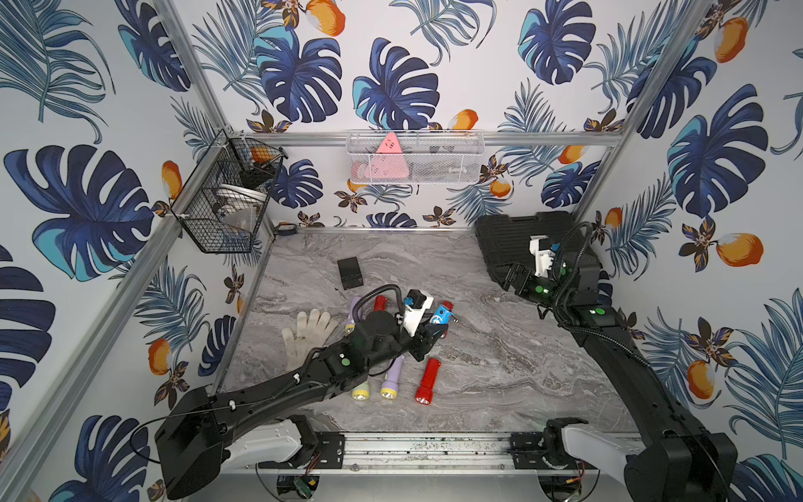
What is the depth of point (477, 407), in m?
0.83
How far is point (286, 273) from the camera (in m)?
1.12
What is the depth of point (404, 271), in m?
1.12
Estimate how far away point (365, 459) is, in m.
0.75
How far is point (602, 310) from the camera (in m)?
0.57
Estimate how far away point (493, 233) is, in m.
1.13
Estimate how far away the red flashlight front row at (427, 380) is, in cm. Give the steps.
True span ≈ 12.6 cm
Endpoints: (422, 404), (432, 357)
Span in the image = √((432 − 422)² + (404 − 357)²) = 48 px
Focal length ≈ 310 px
Depth = focal length × true span / span in the image = 310 × 12.6 / 48 = 81.4 cm
